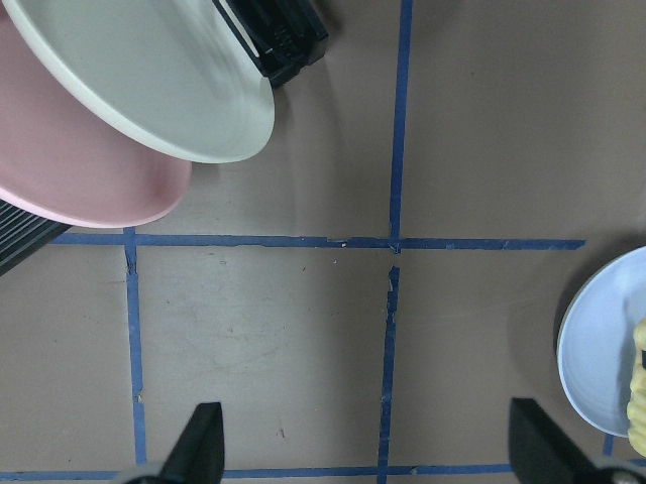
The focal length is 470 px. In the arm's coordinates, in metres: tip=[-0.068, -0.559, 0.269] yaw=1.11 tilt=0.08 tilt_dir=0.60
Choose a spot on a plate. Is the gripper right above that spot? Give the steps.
Plate: at (596, 350)
Going straight down, the gripper lands at: (319, 260)
Offset right in the picture ≈ 0.277 m
Offset up in the picture ≈ -0.104 m
Picture right, in the arm's axes = (cos(yaw), sin(yaw)) = (cos(1.11), sin(1.11)) = (0.445, 0.896)
Picture up, in the arm's axes = (-sin(yaw), cos(yaw)) = (-0.896, 0.445)
Move = offset right · picture right + offset up · picture up = 0.277 · (0.445, 0.896) + (-0.104) · (-0.896, 0.445) = (0.216, 0.202) m
Target = tip + move = (-0.068, -0.559) + (0.216, 0.202) = (0.148, -0.357) m
Length of the move = √(0.216² + 0.202²) = 0.296 m
Lined up (within 0.02 m)? 0.296 ≥ 0.02, so no
